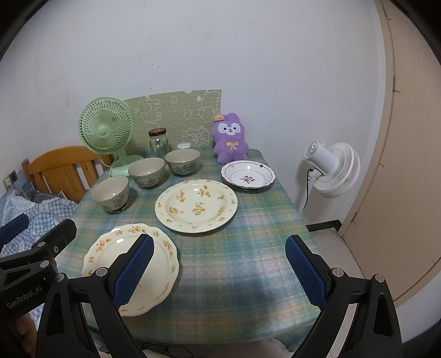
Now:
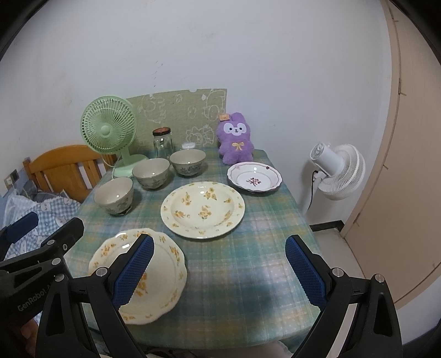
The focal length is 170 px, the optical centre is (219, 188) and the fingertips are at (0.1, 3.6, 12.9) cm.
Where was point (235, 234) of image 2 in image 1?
[228, 229]
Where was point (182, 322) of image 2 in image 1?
[174, 315]
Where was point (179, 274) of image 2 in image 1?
[171, 267]
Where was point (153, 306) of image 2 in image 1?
[145, 298]
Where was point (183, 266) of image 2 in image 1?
[175, 260]
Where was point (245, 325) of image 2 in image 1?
[239, 319]
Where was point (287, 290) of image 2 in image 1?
[281, 285]
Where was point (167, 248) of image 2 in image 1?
[161, 242]
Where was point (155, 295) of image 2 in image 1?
[147, 288]
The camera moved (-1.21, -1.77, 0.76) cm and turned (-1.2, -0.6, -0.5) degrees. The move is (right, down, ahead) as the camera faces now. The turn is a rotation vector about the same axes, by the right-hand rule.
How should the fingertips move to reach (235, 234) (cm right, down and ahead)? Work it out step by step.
Match in image 1: (228, 229)
Lens distortion: small
Corrected for the turn = (228, 229) rotated by (1.2, 0.6, 0.5) degrees = (229, 225)
Shift in y = 225 - 234 = -9 px, too small to triangulate
Estimated depth ≈ 38.2 cm
Right of the camera ≈ 3.8 cm
Down from the camera ≈ 10.6 cm
From the fingertips = (right, down, depth) - fingertips = (3.8, 10.6, 38.2) - (0.1, 3.6, 12.9) = (3.7, 7.0, 25.3) cm
Between the fingers? no
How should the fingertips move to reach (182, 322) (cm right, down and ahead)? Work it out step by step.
Match in image 1: (174, 315)
Lens distortion: too large to triangulate
Estimated depth ≈ 21.8 cm
Right of the camera ≈ -6.3 cm
Down from the camera ≈ 22.7 cm
From the fingertips = (right, down, depth) - fingertips = (-6.3, 22.7, 21.8) - (0.1, 3.6, 12.9) = (-6.4, 19.1, 8.9) cm
Between the fingers? no
